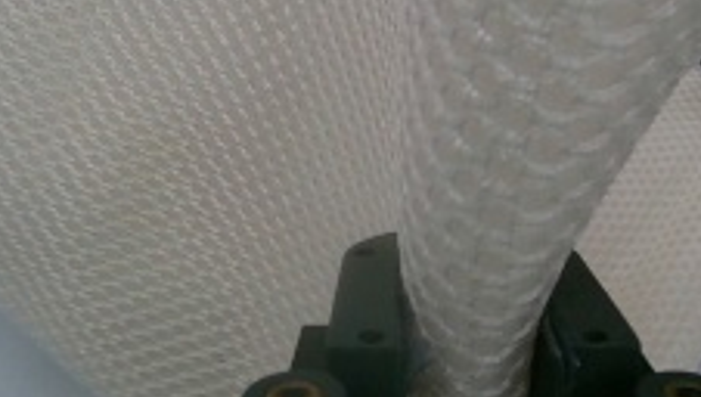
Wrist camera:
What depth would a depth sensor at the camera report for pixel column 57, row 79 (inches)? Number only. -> 5.0
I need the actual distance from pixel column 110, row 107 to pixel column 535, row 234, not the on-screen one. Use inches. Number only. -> 3.5
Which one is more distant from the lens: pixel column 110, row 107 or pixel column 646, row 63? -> pixel column 110, row 107
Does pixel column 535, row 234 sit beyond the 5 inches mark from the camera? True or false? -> False
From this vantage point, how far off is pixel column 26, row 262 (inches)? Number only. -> 5.4
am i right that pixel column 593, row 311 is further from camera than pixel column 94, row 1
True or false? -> False
